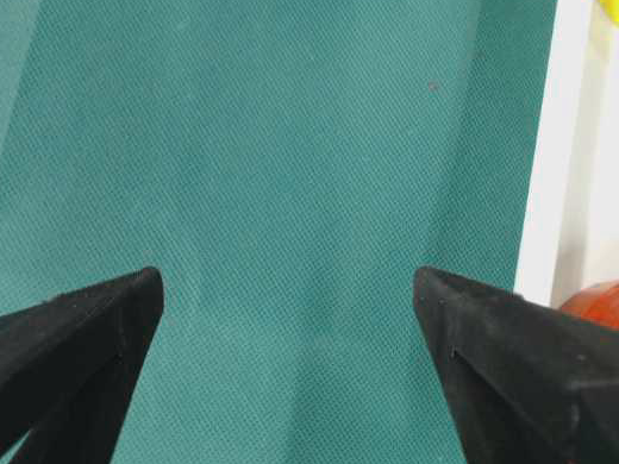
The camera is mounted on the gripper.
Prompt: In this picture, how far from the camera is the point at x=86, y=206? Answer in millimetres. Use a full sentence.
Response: The point at x=86, y=206 appears at a camera distance of 236 millimetres.

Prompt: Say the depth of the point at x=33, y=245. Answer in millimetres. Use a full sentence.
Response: The distance from the camera to the point at x=33, y=245 is 230 millimetres.

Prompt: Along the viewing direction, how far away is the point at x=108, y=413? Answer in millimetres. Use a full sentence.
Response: The camera is separated from the point at x=108, y=413 by 127 millimetres.

